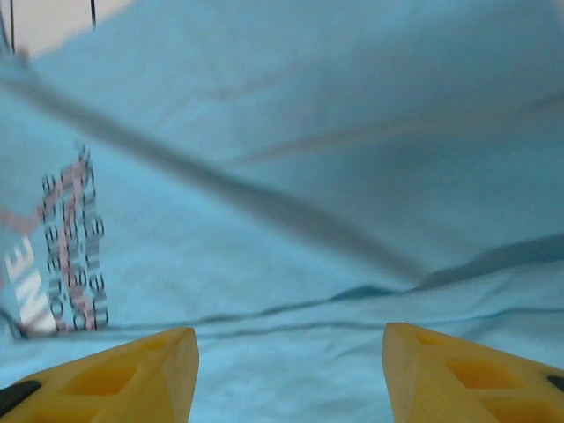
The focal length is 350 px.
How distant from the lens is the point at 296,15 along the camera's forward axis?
0.647 ft

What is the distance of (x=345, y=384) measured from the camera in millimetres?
165

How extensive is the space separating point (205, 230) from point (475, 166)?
144 millimetres

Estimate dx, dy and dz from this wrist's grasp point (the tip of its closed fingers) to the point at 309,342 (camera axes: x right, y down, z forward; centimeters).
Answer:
(1.2, 2.9, 8.1)

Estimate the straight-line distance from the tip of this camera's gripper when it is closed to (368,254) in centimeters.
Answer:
8.6

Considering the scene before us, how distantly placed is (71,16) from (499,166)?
0.32 metres

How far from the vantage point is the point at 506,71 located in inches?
6.02

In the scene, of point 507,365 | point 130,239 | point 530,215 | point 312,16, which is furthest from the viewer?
point 130,239

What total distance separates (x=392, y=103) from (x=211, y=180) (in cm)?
10.9

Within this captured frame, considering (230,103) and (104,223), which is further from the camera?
(104,223)

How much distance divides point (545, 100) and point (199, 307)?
0.20 m

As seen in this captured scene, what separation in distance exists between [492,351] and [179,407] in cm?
7.0

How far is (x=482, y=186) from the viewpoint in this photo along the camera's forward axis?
0.15 m

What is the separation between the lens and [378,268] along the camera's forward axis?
165 mm

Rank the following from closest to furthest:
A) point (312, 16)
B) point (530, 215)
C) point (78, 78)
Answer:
point (530, 215) → point (312, 16) → point (78, 78)

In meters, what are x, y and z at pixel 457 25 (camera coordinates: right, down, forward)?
(0.083, -0.090, 0.163)

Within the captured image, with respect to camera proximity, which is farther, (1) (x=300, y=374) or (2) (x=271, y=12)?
(2) (x=271, y=12)

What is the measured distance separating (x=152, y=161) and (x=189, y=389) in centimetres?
17.2

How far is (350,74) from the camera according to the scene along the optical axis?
181 millimetres

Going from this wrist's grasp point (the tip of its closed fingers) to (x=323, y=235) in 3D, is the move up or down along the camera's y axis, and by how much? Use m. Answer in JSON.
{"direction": "up", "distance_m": 0.024}

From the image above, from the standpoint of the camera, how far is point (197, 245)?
20.7 cm

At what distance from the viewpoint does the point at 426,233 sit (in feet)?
0.52

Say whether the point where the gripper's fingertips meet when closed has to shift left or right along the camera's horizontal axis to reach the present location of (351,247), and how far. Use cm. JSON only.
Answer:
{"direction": "right", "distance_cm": 3.2}

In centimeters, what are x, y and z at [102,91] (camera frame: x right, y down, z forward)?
(-13.1, -9.1, 25.3)

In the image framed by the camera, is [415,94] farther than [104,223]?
No

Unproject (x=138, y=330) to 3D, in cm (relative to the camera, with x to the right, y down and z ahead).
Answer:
(-9.0, 7.2, 21.7)

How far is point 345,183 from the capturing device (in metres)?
0.18
